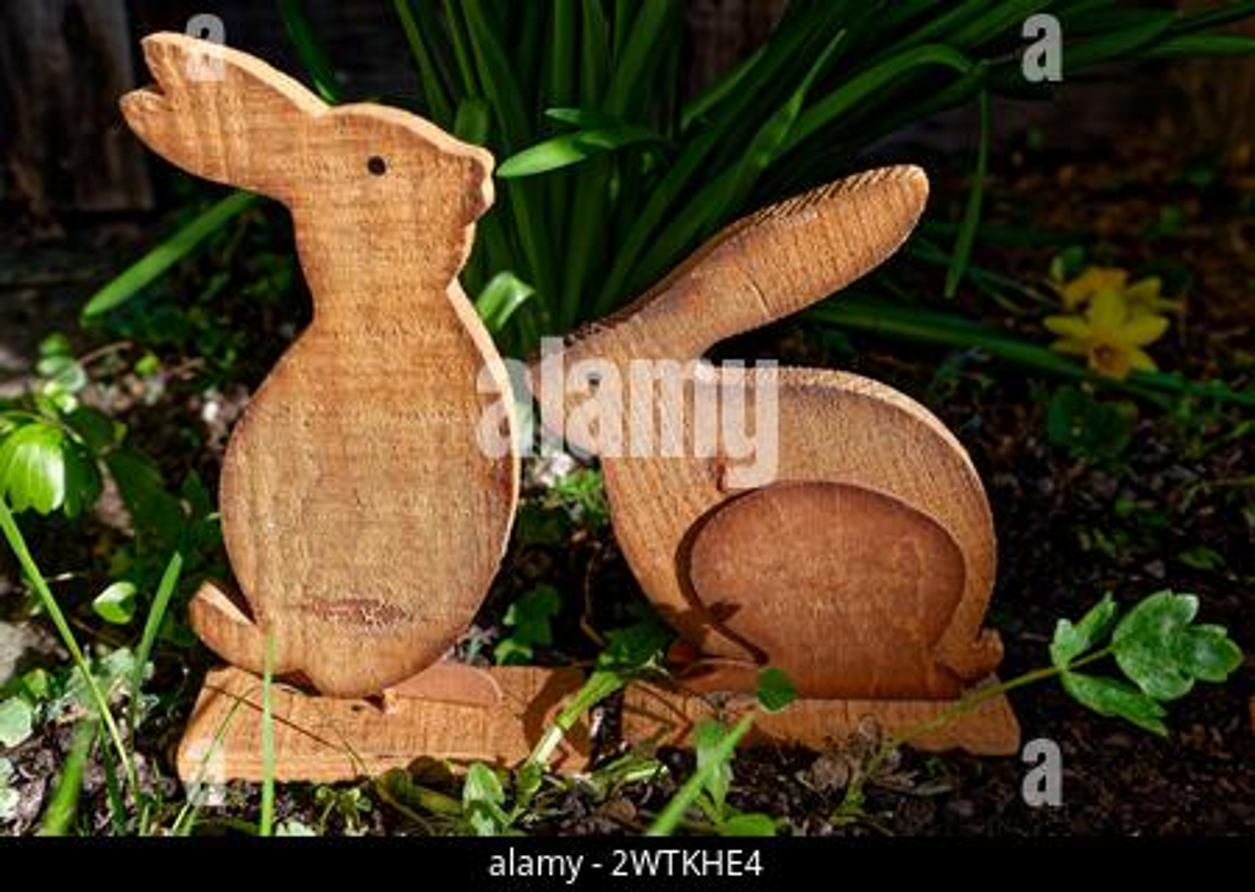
**What's the depth to the small green plant at [1091, 642]?**
87.1 centimetres

**Which has more distance from the camera: the surface at [601, 726] or the surface at [1130, 352]?**
The surface at [1130, 352]

**The surface at [824, 43] — depth?**
97.4 centimetres

**Q: distance between the sitting wooden bunny at [835, 491] and the surface at [601, 726]?**
12.6 centimetres

**How far does the camera sit from the wooden rabbit figurine at [352, 386]?**
83.4 centimetres

